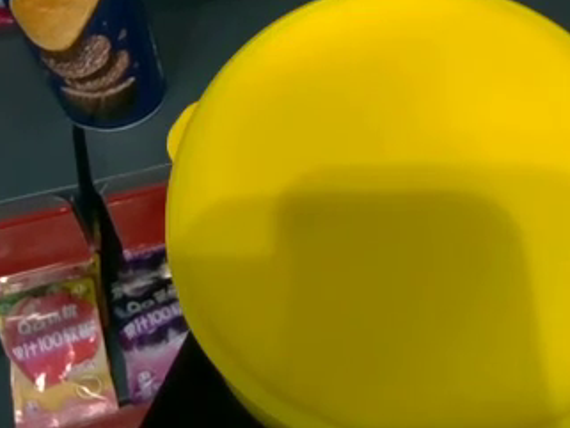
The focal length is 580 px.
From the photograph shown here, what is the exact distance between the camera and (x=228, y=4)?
416 millimetres

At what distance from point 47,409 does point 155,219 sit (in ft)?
1.449

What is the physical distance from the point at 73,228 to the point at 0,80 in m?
0.121

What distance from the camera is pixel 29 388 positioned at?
27.27 inches

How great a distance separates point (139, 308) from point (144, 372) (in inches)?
3.13

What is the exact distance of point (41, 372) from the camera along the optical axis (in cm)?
69.5

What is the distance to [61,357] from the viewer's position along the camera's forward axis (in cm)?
69.8

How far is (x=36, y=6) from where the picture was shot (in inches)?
11.41

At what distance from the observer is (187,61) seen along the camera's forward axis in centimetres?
38.7

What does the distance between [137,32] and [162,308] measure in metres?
0.461

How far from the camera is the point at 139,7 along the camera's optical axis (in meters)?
0.324

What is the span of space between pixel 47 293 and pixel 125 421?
0.574 feet

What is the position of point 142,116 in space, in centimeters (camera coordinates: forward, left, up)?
(36.0, 8.2, 5.8)

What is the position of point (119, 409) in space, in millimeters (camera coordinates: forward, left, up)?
(689, 186, -226)

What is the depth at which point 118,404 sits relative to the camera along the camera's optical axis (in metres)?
0.695

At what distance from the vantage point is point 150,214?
1.141 feet

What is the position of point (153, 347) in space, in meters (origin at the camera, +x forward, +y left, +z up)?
(0.704, 0.150, -0.158)
